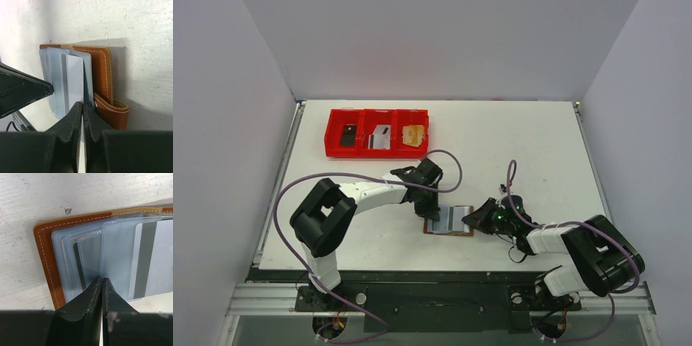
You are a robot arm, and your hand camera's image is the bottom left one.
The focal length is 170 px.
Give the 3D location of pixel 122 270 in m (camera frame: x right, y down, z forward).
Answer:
(0.032, 0.010, 0.148)

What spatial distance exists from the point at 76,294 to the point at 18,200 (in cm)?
8.6

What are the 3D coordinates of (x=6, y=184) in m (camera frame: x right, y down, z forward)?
(-0.045, -0.043, 0.103)

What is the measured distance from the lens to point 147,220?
0.416ft

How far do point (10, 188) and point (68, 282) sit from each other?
0.258ft

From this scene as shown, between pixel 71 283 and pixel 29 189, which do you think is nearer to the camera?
pixel 29 189

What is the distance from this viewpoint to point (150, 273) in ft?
0.51

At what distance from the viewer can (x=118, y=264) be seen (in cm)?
14.4

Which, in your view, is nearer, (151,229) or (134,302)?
(151,229)

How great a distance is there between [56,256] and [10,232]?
0.04 metres

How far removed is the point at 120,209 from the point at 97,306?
8.2cm

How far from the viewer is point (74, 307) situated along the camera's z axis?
0.08 m

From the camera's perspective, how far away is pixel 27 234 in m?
0.12

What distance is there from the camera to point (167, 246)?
0.14 m

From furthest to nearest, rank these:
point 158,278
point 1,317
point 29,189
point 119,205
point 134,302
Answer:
point 134,302, point 158,278, point 119,205, point 29,189, point 1,317

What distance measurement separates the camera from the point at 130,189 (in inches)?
4.85

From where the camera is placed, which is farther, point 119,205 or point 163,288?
point 163,288

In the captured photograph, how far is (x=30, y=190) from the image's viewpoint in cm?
10.8

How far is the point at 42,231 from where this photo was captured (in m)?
0.12

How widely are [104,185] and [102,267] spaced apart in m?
0.06

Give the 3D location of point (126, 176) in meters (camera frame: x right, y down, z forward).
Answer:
(0.028, -0.058, 0.117)

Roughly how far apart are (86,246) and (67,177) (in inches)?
1.88

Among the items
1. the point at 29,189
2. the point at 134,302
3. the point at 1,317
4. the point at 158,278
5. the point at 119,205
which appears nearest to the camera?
the point at 1,317
